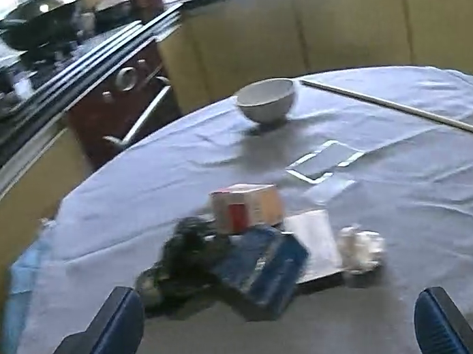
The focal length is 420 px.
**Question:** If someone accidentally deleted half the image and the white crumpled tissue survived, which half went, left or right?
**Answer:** left

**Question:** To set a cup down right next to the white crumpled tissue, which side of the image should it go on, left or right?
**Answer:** right

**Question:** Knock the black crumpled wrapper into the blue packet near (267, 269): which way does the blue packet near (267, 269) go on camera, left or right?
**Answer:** right

